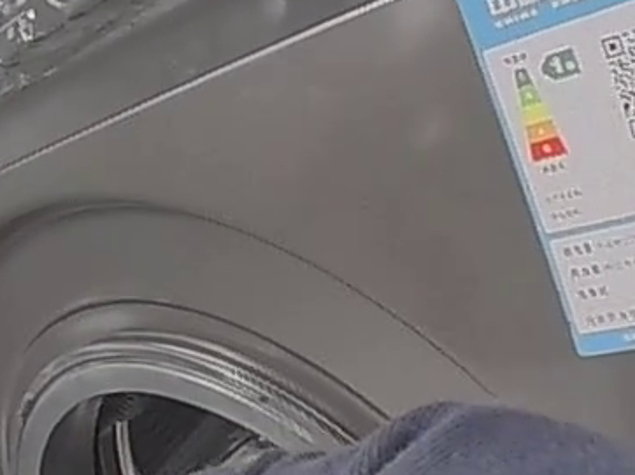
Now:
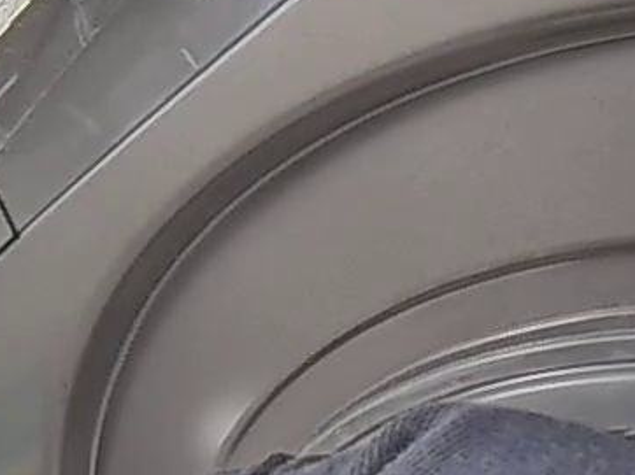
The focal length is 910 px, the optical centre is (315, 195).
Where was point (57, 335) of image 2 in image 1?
out of view
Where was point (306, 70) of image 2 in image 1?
[55, 182]
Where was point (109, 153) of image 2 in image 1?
out of view
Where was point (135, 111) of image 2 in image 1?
out of view
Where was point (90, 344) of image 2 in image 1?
out of view
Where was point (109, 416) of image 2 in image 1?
out of view
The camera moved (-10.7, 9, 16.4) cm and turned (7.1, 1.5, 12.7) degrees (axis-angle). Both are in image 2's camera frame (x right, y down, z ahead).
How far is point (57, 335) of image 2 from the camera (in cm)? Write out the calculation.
Match in image 1: out of view, so can't triangulate
Estimated depth ≈ 26.7 cm
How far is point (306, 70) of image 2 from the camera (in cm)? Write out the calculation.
Match in image 1: (55, 182)
Lens distortion: small
Without the rotation = (55, 182) rotated by (-7.1, -1.5, -12.7) degrees = (43, 356)
Disparity in y = 356 − 70 = 286 px
Pixels from centre = 356 − 195 = 161 px
Depth = (focal length × move down − pixels from centre × move ahead) / disparity = (910 × 9 − 161 × 16.4) / 286 = (8190 − 2640.4) / 286 = 5549.6 / 286 = 19.4 cm
